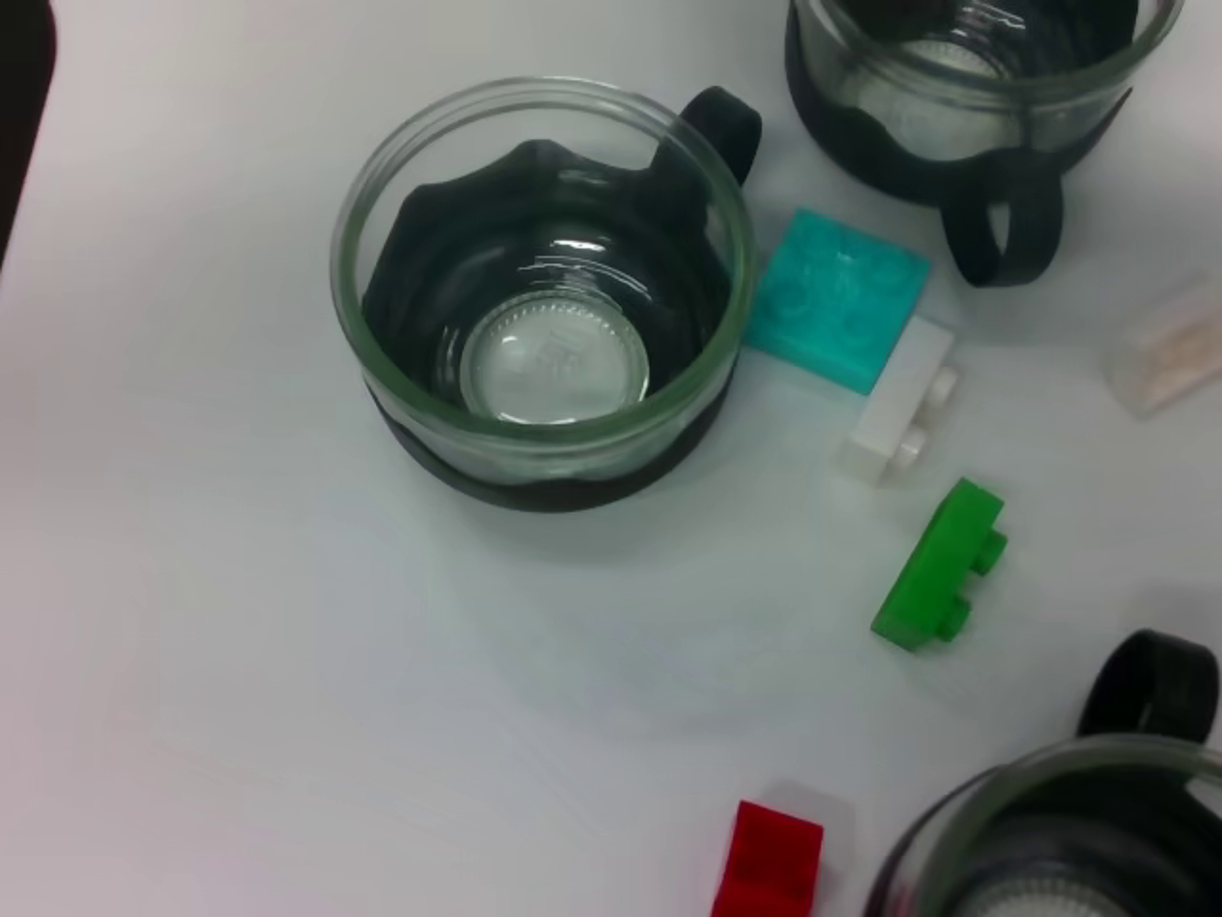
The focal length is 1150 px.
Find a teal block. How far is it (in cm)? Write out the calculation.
Location: (837, 295)
Endpoints: (767, 270), (902, 330)
Apparent size = sqrt((902 - 767)^2 + (330 - 270)^2) = 148 px
Physical size ≈ 3.1 cm
Distance = focal length * physical size / apparent size = 1150 * 3.1 / 148 = 24.1 cm
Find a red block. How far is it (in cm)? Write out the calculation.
Location: (770, 877)
Endpoints: (728, 858), (817, 882)
Apparent size = sqrt((817 - 728)^2 + (882 - 858)^2) = 92 px
Physical size ≈ 1.6 cm
Distance = focal length * physical size / apparent size = 1150 * 1.6 / 92 = 20.0 cm
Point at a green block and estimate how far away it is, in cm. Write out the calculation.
Location: (927, 610)
Endpoints: (905, 647), (992, 494)
Apparent size = sqrt((992 - 905)^2 + (647 - 494)^2) = 176 px
Physical size ≈ 3.4 cm
Distance = focal length * physical size / apparent size = 1150 * 3.4 / 176 = 22.2 cm
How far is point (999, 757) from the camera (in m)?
0.22
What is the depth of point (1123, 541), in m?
0.24
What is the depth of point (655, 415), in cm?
20.3
